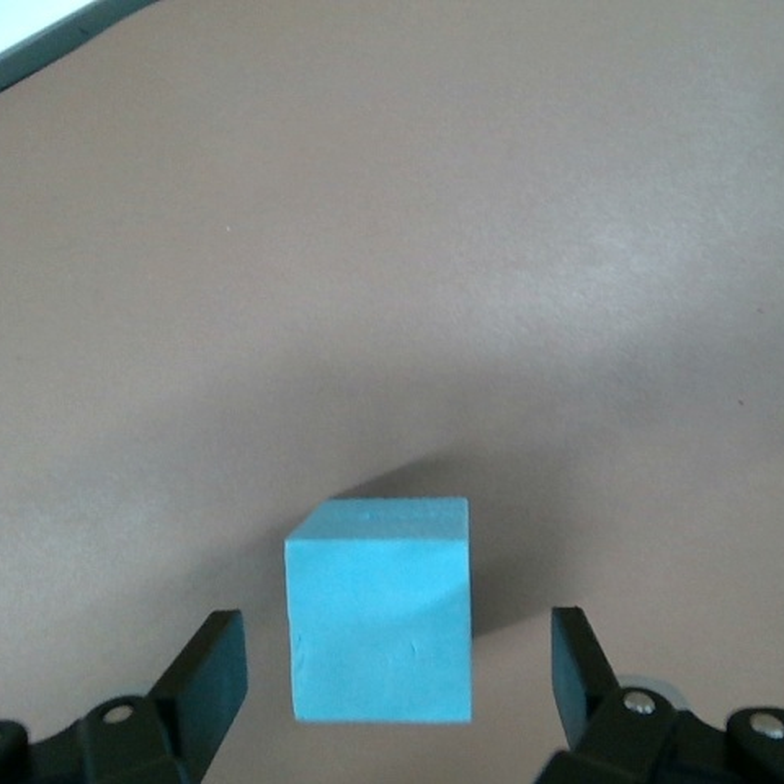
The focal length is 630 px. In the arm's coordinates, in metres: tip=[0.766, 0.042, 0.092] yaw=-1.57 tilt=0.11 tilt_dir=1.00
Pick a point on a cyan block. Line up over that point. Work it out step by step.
Cyan block: at (383, 631)
Going straight down, the gripper lands at: (417, 570)
Offset right in the picture ≈ -0.012 m
Offset up in the picture ≈ -0.020 m
Picture right, in the arm's axes = (cos(yaw), sin(yaw)) = (cos(-1.57), sin(-1.57)) = (0.001, -1.000)
Picture up, in the arm's axes = (-sin(yaw), cos(yaw)) = (1.000, 0.001)
Move = offset right × picture right + offset up × picture up = -0.012 × (0.001, -1.000) + (-0.020) × (1.000, 0.001) = (-0.020, 0.012) m
Goal = tip + move = (0.766, 0.042) + (-0.020, 0.012) = (0.746, 0.054) m
Length of the move = √((-0.020)² + 0.012²) = 0.023 m
Already lined up (within 0.02 m)? 0.023 ≥ 0.02, so no
